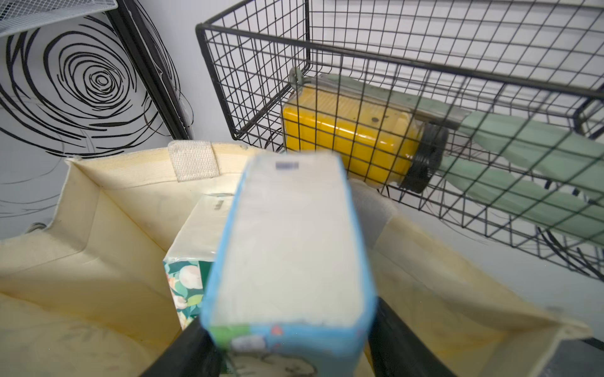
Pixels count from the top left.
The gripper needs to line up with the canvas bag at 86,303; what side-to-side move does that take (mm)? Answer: 185 mm left
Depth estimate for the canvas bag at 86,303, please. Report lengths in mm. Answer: around 186 mm
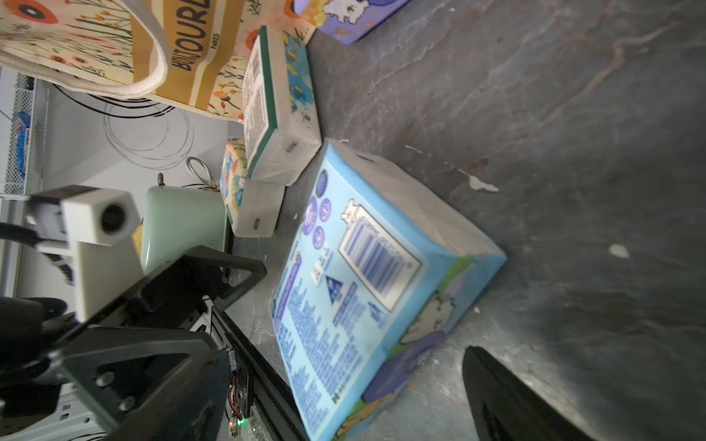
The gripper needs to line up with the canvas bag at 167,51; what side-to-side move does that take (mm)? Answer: 173 mm left
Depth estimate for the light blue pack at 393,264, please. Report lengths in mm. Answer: around 94 mm
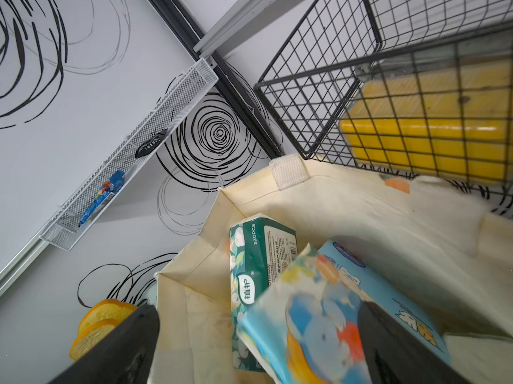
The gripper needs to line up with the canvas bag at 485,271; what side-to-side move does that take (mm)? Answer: 130 mm right
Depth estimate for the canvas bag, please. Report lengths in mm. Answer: around 123 mm
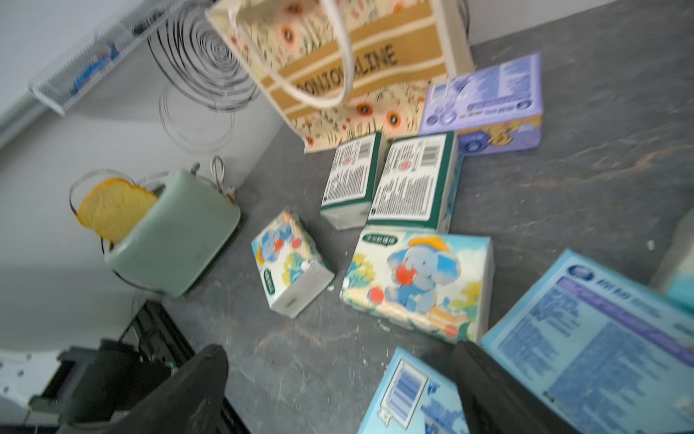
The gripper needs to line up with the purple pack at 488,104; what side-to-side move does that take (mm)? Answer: 180 mm right
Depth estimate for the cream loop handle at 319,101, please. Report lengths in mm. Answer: around 409 mm
